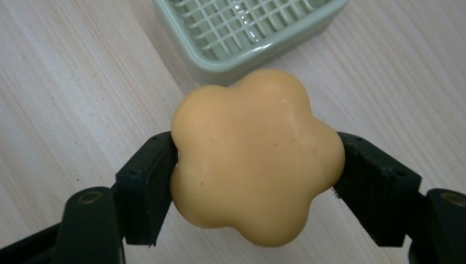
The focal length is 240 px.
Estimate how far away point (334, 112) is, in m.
0.184
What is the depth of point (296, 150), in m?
0.074
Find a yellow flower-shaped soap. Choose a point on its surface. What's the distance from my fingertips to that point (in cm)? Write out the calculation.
Where the fingertips would meet: at (251, 145), depth ~ 11.2 cm
Yellow flower-shaped soap: at (261, 153), depth ~ 7.5 cm
Ahead = object depth - fingertip depth = 7.5 - 11.2 = -3.7 cm
Right of the fingertips ~ 0.0 cm
Down from the fingertips ~ 0.0 cm
Total distance = sqrt(ahead**2 + right**2 + down**2) = sqrt((-3.7)**2 + 0.0**2 + 0.0**2) = 3.7 cm
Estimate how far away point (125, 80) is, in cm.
17.0
